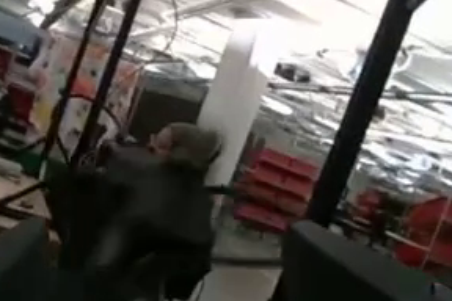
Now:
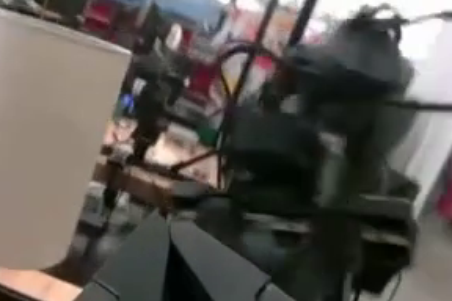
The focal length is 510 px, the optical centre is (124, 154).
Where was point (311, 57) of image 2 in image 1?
[114, 155]
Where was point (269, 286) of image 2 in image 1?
on the gripper
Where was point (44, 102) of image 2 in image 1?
out of view
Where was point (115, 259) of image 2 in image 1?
on the gripper
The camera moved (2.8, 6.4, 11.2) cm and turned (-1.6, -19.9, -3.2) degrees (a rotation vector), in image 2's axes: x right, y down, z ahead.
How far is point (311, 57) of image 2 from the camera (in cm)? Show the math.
Match in image 1: (114, 155)
Lens distortion: small
Corrected for the turn = (114, 155) rotated by (1.6, 19.9, 3.2) degrees = (298, 145)
Parallax in y = 145 - 57 = 88 px
Pixels from centre = 145 - 154 = -9 px
Depth = (focal length * move down - pixels from centre * move ahead) / parallax = (510 * 6.4 - (-9) * 11.2) / 88 = (3264 - (-100.8)) / 88 = 3364.8 / 88 = 38.2 cm
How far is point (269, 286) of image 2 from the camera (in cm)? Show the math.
Match in image 1: it moves with the camera, so can't triangulate
Estimated depth: about 7.2 cm
